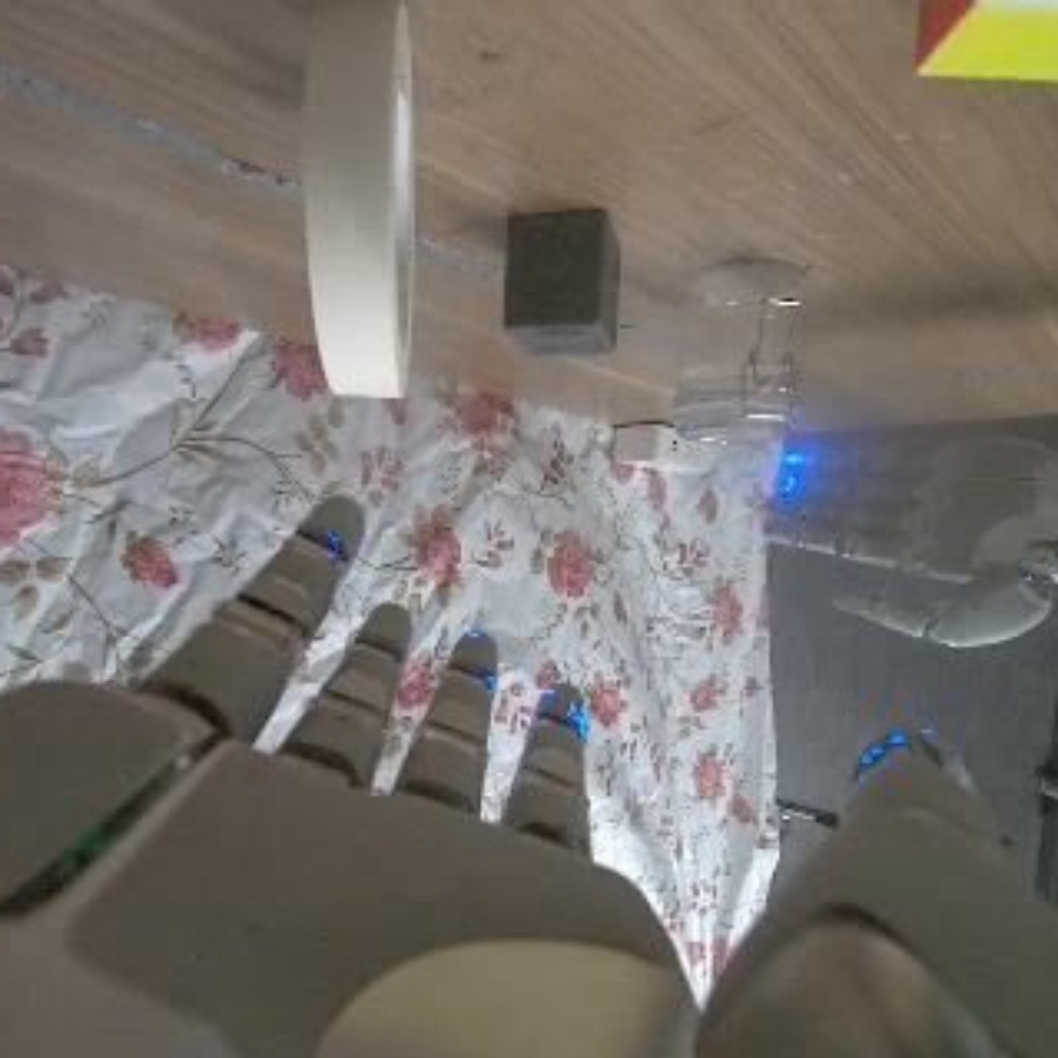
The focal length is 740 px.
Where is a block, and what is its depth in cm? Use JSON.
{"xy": [562, 273], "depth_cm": 38.1}
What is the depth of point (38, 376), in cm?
52.5
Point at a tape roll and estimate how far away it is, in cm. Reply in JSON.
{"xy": [359, 200], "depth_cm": 20.7}
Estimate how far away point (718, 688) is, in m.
1.146
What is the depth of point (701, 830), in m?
1.121
